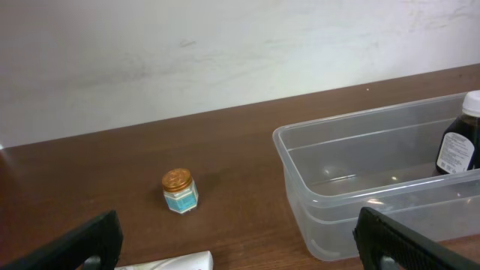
Prompt: left or right: the jar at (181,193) position relative to gripper in the image?
Response: left

Prompt: is the container at (358,156) to the right of the robot's gripper? Answer yes or no.
Response: yes

